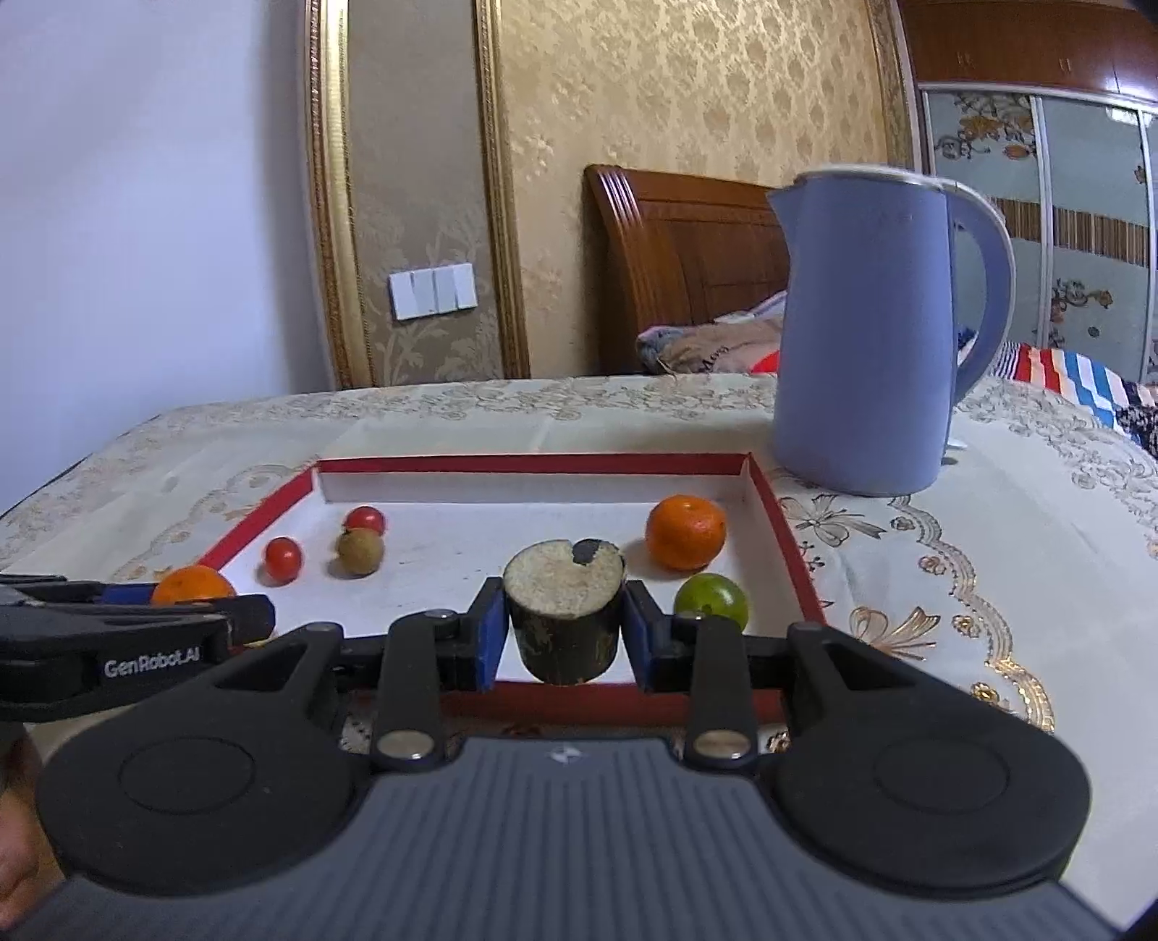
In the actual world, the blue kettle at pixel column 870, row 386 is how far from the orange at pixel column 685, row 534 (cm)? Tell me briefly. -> approx 18.2cm
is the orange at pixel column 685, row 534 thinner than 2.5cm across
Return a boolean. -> False
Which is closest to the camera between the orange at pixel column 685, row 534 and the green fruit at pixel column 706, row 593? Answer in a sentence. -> The green fruit is in front.
